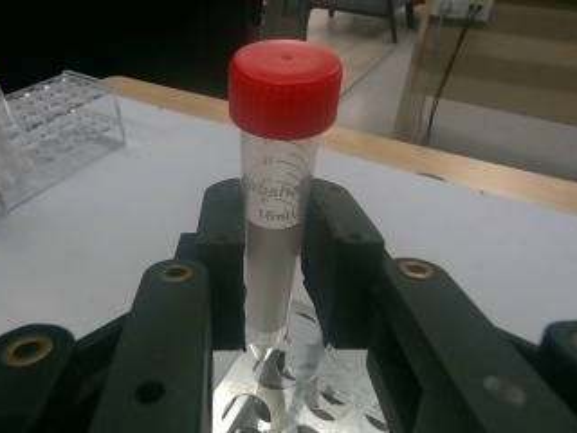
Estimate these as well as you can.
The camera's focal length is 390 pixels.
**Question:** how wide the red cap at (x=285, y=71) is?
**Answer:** 1.7 centimeters

